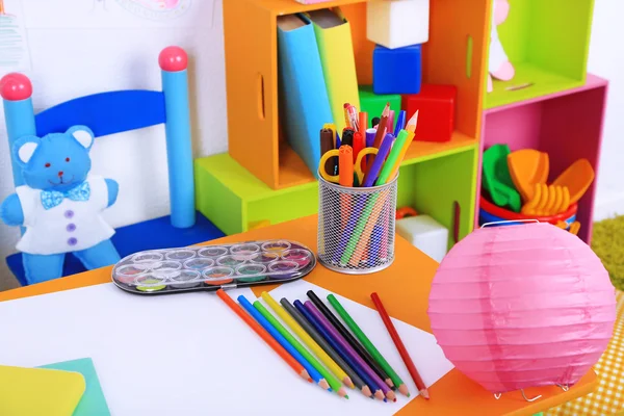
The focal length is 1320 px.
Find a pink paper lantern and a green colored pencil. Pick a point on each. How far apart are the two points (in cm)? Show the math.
Pink paper lantern: pixel (522, 306), depth ≈ 130.1 cm
Green colored pencil: pixel (368, 344), depth ≈ 144.0 cm
Difference in the image plane ≈ 15.5 cm
Depth difference = 144.0 - 130.1 = 13.9 cm
Distance = √(difference in the image plane² + depth difference²) = √(15.5² + 13.9²) = 20.8 cm
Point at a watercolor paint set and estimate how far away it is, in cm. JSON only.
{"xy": [212, 267], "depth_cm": 156.3}
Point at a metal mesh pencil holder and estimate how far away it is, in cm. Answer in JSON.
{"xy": [356, 227], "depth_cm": 155.9}
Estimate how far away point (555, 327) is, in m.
1.300
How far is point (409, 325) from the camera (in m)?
1.485
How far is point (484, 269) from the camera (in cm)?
133.0
